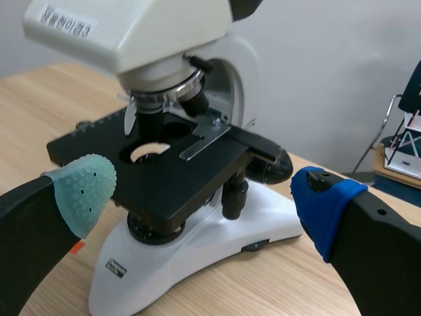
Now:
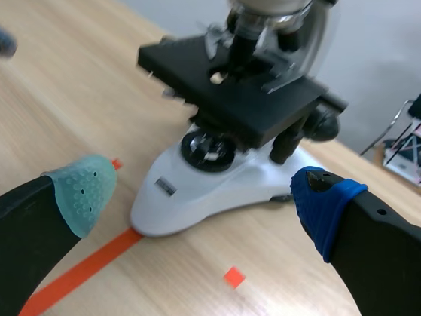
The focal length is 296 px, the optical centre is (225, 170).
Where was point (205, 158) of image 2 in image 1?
[151, 230]
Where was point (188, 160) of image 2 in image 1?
[136, 235]
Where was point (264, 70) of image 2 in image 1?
[188, 131]
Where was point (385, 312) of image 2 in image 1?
on the gripper
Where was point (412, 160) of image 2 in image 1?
[414, 155]
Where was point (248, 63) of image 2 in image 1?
[160, 135]
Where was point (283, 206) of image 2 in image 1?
[257, 253]
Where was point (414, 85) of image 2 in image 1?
[400, 78]
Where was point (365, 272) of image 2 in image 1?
on the gripper
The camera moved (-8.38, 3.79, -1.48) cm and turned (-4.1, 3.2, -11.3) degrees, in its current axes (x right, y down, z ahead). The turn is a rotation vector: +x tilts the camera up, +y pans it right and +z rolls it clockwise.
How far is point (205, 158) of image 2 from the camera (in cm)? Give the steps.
Same point in image 1: (151, 230)
Lens distortion: small
With the camera's turn undone = (151, 230) rotated by (4.1, -3.2, 11.3) degrees = (126, 192)
Shift in x = 126 - 205 = -79 px
Pixels from centre = 126 - 225 = -99 px
Depth = (focal length × move right - pixels from centre × move ahead) / shift = (296 × (-8.38) - (-99) × (-1.48)) / (-79) = (-2480.48 - 146.52) / (-79) = -2627 / (-79) = 33.3 cm
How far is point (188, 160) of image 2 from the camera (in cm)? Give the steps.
Same point in image 1: (136, 235)
Lens distortion: small
With the camera's turn undone = (136, 235) rotated by (4.1, -3.2, 11.3) degrees = (110, 194)
Shift in x = 110 - 188 = -78 px
Pixels from centre = 110 - 225 = -115 px
Depth = (focal length × move right - pixels from centre × move ahead) / shift = (296 × (-8.38) - (-115) × (-1.48)) / (-78) = (-2480.48 - 170.2) / (-78) = -2650.68 / (-78) = 34.0 cm
